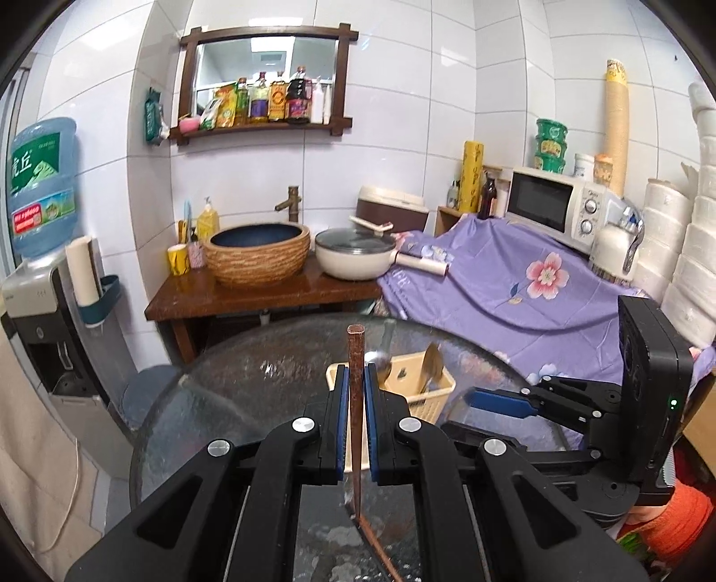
The estimated depth of the brown chopstick at pixel (356, 386) from the camera is 11.3 cm.
The z-distance from the camera to the cream utensil basket at pixel (423, 398) is 28.9 cm.
The distance between the lens and the surface at (296, 337) is 63.4 cm.
Measured from the camera, the farther of the surface at (432, 204) and the surface at (508, 194) is the surface at (432, 204).
A straight line from the surface at (396, 121) to the brown chopstick at pixel (356, 386) would be 131.7 cm long.
The z-distance from the camera to the surface at (396, 121) is 107.9 cm.
